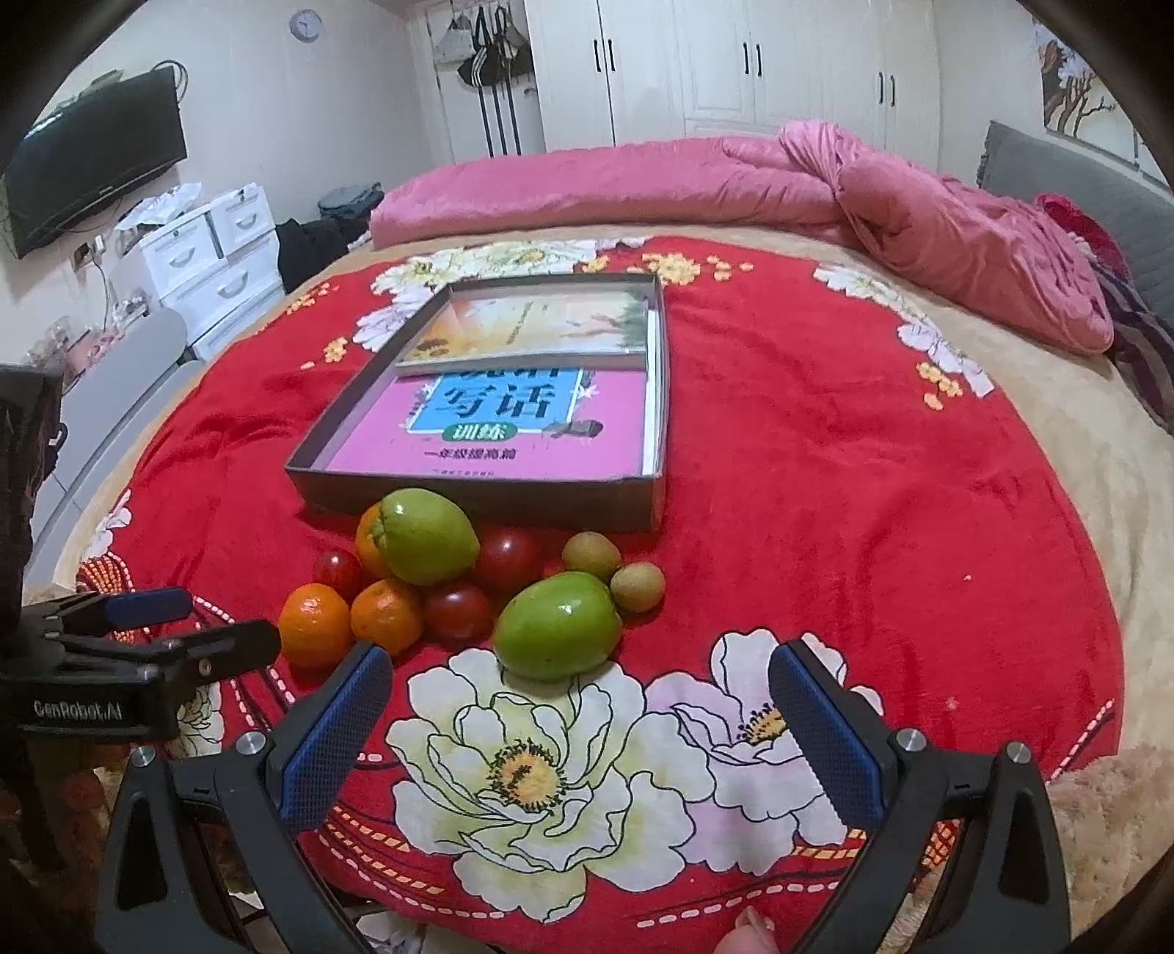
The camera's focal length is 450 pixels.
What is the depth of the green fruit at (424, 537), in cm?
19.7
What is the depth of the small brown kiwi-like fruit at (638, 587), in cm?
19.3
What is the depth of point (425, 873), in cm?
13.4
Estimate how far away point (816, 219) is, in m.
0.598
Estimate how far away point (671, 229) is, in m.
0.626
